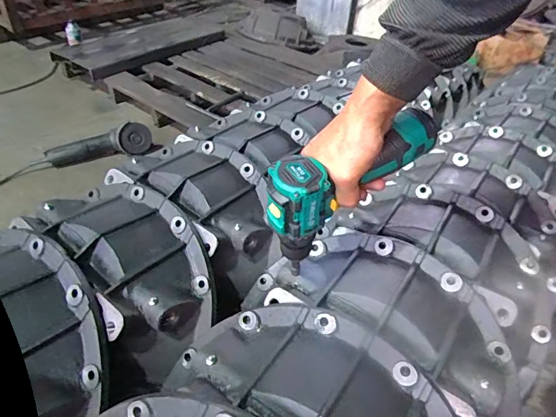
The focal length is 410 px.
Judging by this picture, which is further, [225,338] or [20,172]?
[20,172]

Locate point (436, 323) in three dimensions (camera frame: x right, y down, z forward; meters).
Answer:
(0.197, 0.143, 0.506)

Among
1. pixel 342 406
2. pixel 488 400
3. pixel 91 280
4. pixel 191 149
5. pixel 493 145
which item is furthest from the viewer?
pixel 493 145

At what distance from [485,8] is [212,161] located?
0.49 m

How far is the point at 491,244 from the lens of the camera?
1.997 feet

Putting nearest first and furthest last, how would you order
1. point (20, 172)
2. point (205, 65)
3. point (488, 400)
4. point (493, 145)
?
point (488, 400)
point (493, 145)
point (20, 172)
point (205, 65)

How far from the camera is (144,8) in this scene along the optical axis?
218.6 cm

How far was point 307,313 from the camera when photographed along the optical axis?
18.88 inches

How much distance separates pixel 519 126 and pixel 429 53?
68.9 cm

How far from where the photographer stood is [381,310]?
0.49 meters

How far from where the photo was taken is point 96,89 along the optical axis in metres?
1.52

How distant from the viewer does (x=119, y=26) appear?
2114mm

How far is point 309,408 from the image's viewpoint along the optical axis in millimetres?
396

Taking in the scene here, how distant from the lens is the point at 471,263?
0.57m

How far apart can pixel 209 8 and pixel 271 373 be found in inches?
98.10

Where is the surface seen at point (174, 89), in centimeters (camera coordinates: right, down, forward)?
(-38.2, -44.2, 151.2)

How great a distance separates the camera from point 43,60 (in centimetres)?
161.5

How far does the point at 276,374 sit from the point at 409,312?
0.599 ft

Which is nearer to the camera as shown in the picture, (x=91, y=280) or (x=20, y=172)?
(x=91, y=280)

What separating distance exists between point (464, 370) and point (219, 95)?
1.27m

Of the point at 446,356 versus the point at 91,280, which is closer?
the point at 446,356

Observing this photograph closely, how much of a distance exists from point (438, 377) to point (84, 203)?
1.841 ft

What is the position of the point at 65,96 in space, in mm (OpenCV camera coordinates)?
(-763, -400, 1463)
